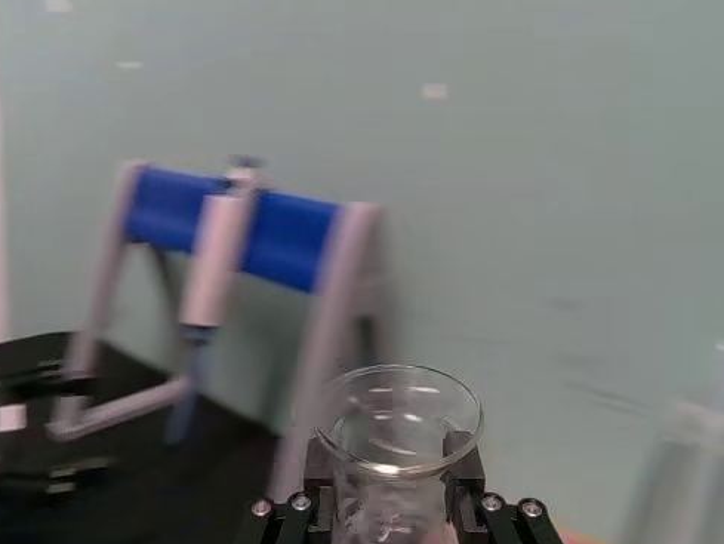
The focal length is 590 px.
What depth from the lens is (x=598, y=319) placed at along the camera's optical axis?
1.357ft

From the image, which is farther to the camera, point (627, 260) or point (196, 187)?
point (196, 187)

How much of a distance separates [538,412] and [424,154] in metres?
0.23

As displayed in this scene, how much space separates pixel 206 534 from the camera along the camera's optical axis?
46.4 cm

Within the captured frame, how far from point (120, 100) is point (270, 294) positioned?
0.33 meters

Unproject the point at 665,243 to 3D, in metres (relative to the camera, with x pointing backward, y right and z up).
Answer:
(-0.379, 0.199, 0.018)

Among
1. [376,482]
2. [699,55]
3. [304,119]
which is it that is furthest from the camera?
[304,119]

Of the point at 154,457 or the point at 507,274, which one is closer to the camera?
the point at 507,274

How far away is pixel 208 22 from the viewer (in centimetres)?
61.1

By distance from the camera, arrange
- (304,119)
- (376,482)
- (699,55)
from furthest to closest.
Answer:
(304,119), (699,55), (376,482)

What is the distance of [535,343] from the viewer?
44.6cm

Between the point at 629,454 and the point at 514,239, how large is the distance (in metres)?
0.17

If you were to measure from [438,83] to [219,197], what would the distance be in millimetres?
195

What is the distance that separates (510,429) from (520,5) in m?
0.32

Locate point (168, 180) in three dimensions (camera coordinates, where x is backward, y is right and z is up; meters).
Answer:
(-0.538, -0.179, 0.085)

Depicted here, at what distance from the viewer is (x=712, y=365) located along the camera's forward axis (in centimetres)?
37.2

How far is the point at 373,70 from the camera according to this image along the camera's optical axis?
0.50 m

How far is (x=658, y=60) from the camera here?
36.6 centimetres

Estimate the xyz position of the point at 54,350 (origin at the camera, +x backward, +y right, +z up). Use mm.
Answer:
(-761, -403, -103)

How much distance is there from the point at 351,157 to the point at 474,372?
217mm

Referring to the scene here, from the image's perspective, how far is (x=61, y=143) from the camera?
82.4 centimetres

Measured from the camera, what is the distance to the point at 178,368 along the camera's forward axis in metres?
0.73

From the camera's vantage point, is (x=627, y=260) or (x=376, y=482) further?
(x=627, y=260)
